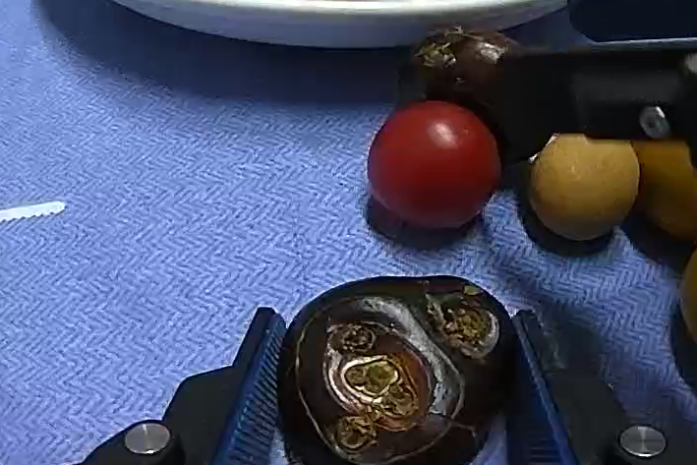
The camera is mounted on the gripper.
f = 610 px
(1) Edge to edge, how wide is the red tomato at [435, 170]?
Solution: 3.0 centimetres
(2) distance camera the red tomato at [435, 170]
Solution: 13.4 centimetres
